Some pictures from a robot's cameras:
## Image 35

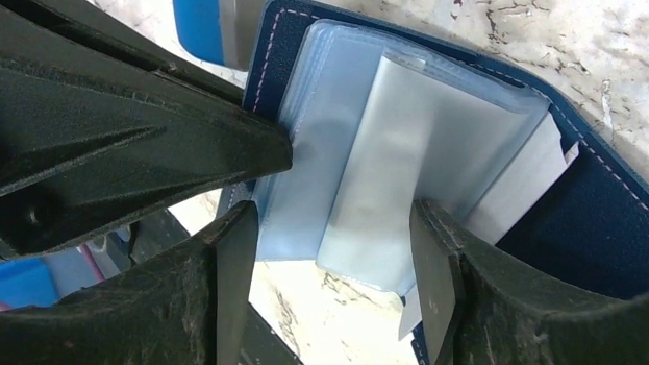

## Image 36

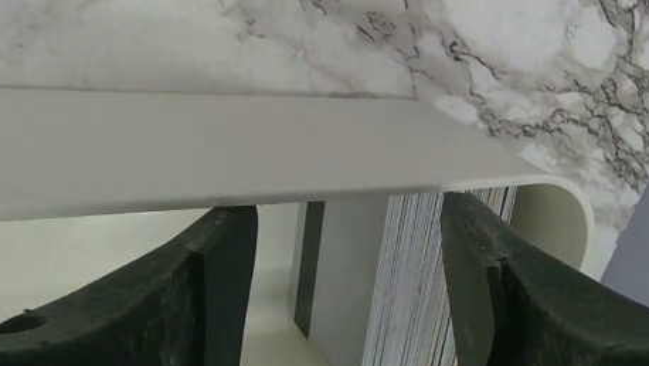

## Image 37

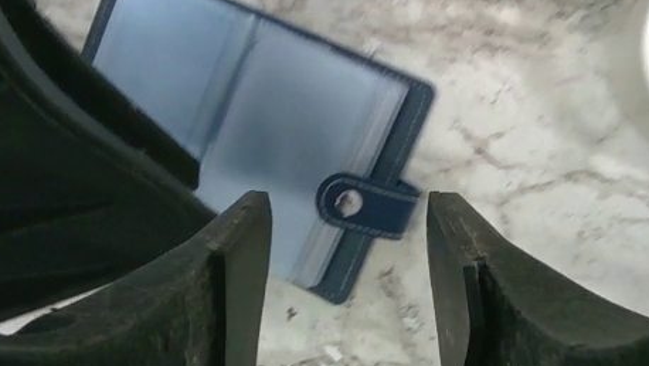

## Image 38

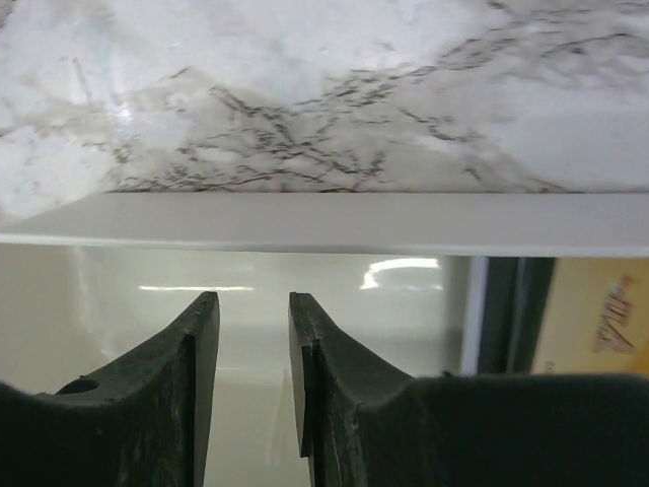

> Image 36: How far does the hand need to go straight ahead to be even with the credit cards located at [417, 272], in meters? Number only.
0.011
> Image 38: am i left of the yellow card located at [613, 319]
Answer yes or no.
Yes
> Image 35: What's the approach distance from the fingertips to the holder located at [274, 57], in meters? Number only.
0.016
